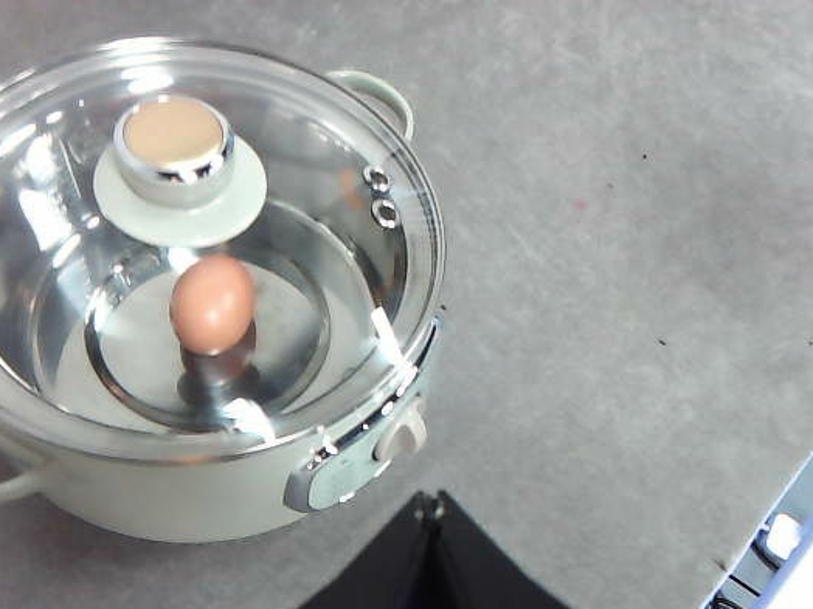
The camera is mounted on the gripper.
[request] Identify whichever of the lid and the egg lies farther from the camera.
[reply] I think the egg.
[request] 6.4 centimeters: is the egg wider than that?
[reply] no
